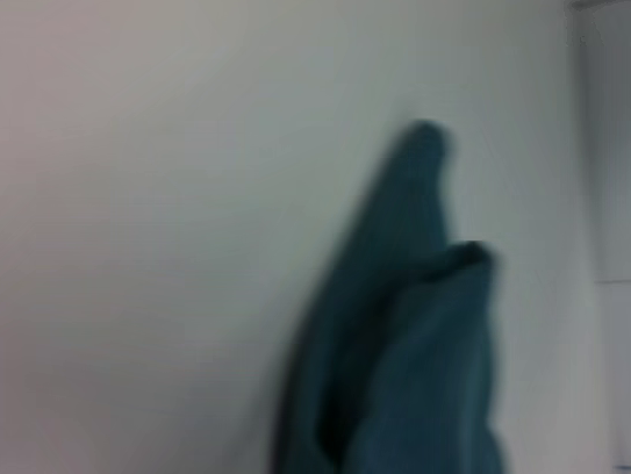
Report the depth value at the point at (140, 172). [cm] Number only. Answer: 15
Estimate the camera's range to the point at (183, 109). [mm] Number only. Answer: 163
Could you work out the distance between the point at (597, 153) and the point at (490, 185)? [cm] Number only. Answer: 54
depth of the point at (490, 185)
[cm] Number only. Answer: 43
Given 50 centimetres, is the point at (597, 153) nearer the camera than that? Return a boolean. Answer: false
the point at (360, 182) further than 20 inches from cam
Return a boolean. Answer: false
